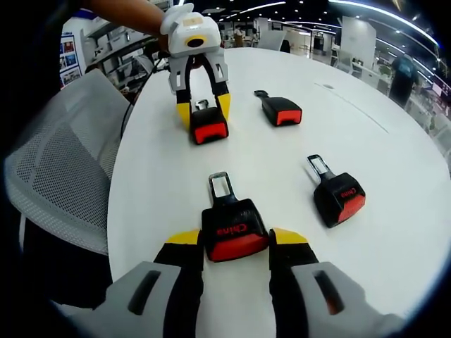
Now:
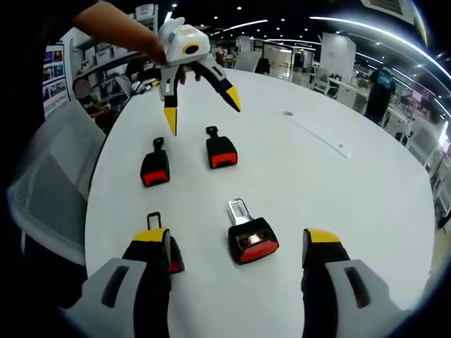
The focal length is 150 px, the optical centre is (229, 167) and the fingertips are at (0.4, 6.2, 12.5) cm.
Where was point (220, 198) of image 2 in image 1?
[293, 155]
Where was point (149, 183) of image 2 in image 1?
[201, 140]
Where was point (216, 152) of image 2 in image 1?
[280, 109]
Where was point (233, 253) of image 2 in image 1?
[321, 214]
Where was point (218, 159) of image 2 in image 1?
[283, 116]
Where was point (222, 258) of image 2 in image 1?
[309, 220]
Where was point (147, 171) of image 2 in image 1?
[202, 124]
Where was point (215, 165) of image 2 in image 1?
[279, 123]
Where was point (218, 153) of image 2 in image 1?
[282, 109]
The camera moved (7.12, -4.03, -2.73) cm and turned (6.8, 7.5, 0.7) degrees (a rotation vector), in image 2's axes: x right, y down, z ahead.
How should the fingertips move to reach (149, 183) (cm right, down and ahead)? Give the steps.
In image 1: (201, 140)
Lens distortion: too large to triangulate
Estimated depth: about 22.8 cm
Right of the camera: about -13.8 cm
Down from the camera: about 2.8 cm
Offset = (right, down, depth) - fingertips = (-13.8, 2.8, 22.8) - (0.4, 6.2, 12.5) = (-14.2, -3.4, 10.3) cm
Would closing now pinch that exact spot? no
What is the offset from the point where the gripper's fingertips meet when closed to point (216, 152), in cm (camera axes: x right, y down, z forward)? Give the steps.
In image 1: (280, 109)
Lens distortion: too large to triangulate
Estimated depth: about 25.4 cm
Right of the camera = (x - centre x) * depth / focal length = (216 - 229) * 25.4 / 150 = -2.2 cm
Down from the camera = (y - centre y) * depth / focal length = (152 - 167) * 25.4 / 150 = -2.5 cm
Offset = (right, down, depth) - fingertips = (-2.2, -2.5, 25.4) - (0.4, 6.2, 12.5) = (-2.6, -8.7, 12.9) cm
Would closing now pinch that exact spot? no
